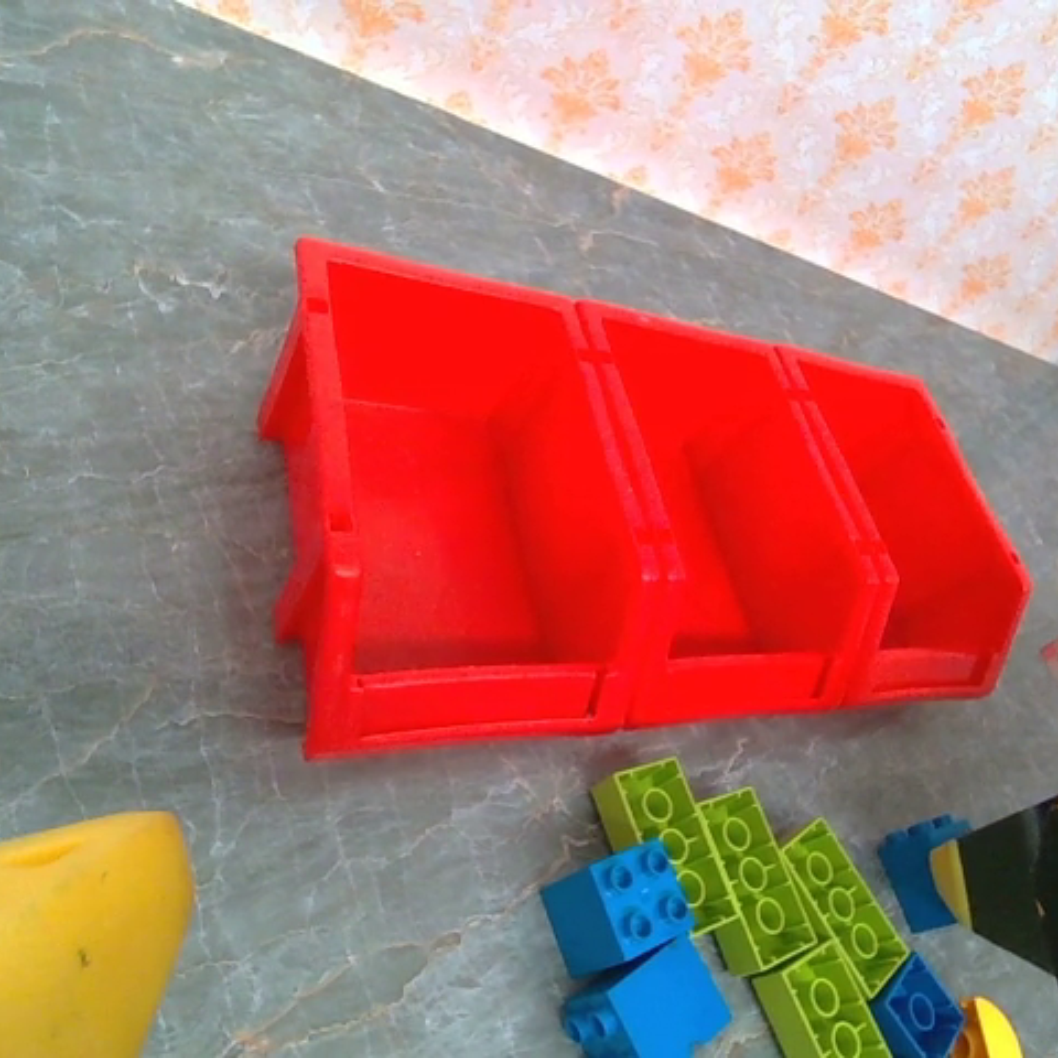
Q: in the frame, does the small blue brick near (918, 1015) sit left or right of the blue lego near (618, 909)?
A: Right.
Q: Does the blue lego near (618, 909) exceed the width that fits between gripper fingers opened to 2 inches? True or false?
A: False.
